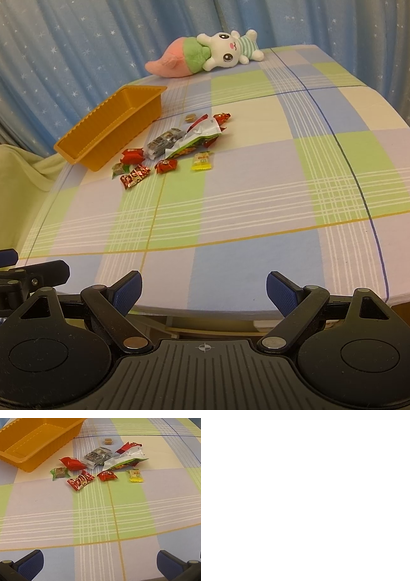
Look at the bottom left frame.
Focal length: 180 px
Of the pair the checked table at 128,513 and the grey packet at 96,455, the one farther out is the grey packet.
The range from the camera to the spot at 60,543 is 11.4 inches.
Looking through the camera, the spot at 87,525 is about 12.4 inches away.
